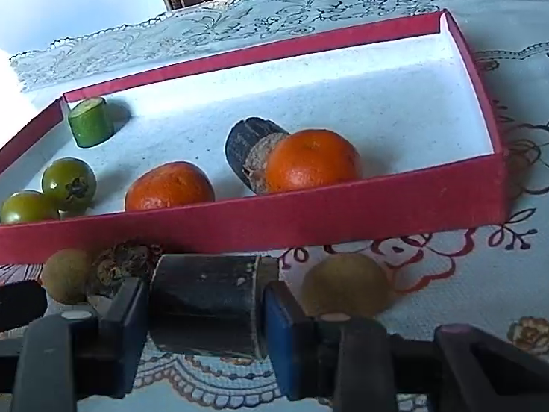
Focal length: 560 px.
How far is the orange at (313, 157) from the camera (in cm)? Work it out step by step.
Real size ≈ 4.1 cm
Opposite edges: (265, 165), (356, 150)
Apparent size = sqrt((356 - 265)^2 + (165 - 150)^2) = 92 px
Distance = focal length * real size / apparent size = 560 * 4.1 / 92 = 25.0 cm
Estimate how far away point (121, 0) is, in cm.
100.7
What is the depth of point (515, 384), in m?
0.069
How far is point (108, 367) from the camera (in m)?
0.094
